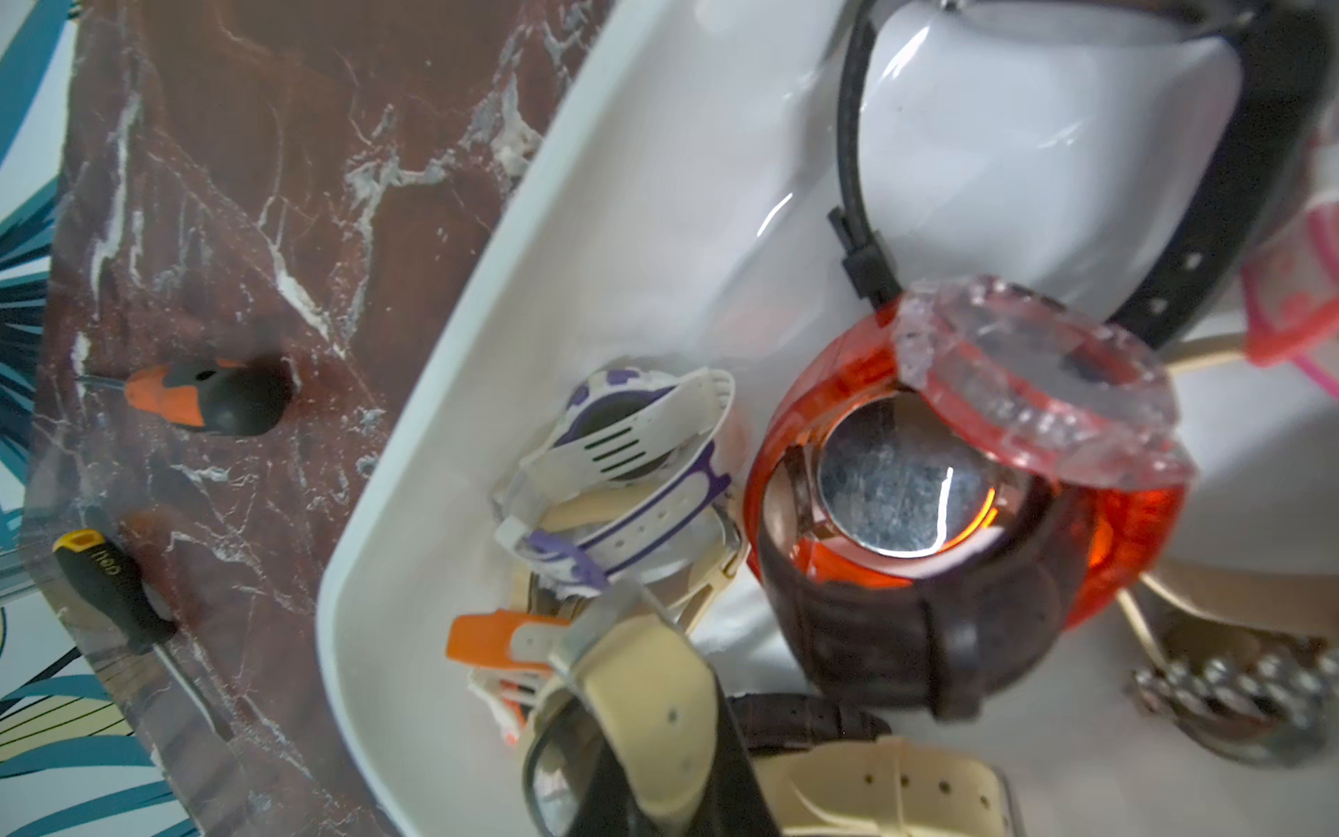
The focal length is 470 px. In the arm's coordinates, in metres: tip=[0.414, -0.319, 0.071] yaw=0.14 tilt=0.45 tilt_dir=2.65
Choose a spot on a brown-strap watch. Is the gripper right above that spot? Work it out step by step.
Brown-strap watch: pixel (894, 608)
Spot straight below the gripper: (715, 588)
Error right in the image ≈ 0.038 m
Error up in the image ≈ 0.034 m (measured parallel to the ground, though from here the point appears below the landing spot)
Image right, in the arm's axes = (cos(yaw), sin(yaw)) = (cos(0.14), sin(0.14)) = (0.990, 0.140)
Image up, in the arm's axes = (-sin(yaw), cos(yaw)) = (-0.140, 0.990)
Move = error right * image right + error up * image up = 0.038 * (0.990, 0.140) + 0.034 * (-0.140, 0.990) = (0.033, 0.039) m
Target = tip + move = (0.414, -0.319) + (0.033, 0.039) = (0.447, -0.280) m
Length of the move = sqrt(0.033^2 + 0.039^2) = 0.051 m
Lined up (within 0.02 m)? 0.051 >= 0.02, so no
